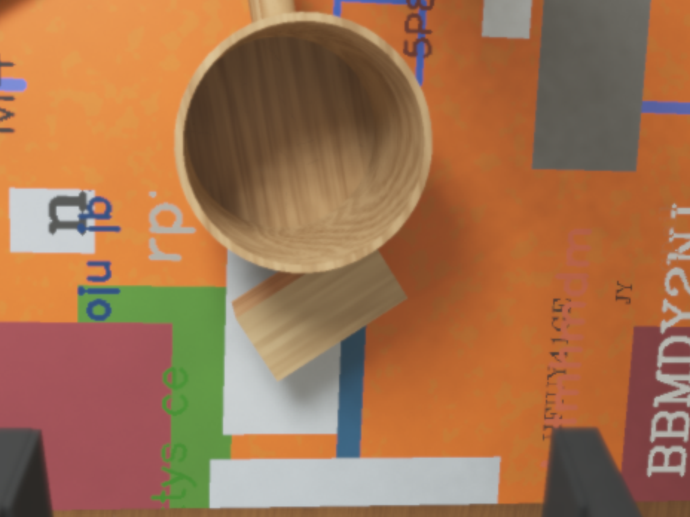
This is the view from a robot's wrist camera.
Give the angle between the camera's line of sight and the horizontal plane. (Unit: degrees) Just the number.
77
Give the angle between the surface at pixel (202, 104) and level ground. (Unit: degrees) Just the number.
0
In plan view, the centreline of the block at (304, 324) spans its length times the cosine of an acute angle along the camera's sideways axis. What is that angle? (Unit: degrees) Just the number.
32
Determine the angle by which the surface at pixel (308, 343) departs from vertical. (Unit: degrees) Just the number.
90
